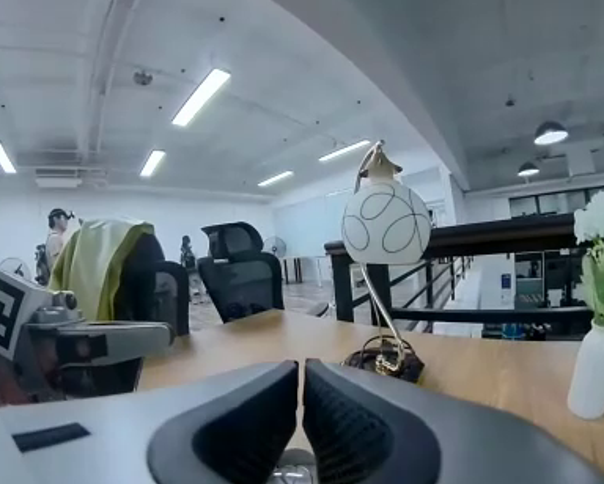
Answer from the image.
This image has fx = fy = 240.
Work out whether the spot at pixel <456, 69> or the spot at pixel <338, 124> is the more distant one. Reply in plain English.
The farther one is the spot at pixel <338, 124>.
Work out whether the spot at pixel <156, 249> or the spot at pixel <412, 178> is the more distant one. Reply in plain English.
The farther one is the spot at pixel <412, 178>.
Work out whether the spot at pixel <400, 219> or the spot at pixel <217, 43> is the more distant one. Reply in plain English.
The farther one is the spot at pixel <217, 43>.
